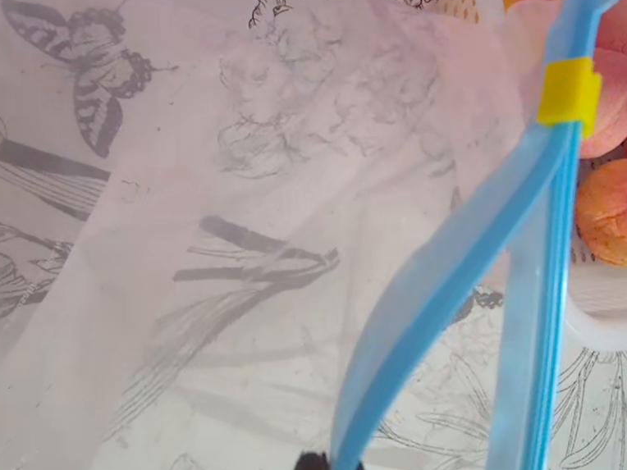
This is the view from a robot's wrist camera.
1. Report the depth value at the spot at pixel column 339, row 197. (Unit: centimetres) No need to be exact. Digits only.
34
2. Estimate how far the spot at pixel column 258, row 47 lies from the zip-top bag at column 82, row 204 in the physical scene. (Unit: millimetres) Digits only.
137
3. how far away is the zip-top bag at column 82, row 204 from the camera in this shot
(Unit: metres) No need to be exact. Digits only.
0.29
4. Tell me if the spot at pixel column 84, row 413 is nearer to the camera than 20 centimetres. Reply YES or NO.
NO
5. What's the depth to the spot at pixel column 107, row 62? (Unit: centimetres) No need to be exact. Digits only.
31
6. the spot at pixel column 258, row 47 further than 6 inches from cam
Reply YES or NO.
YES
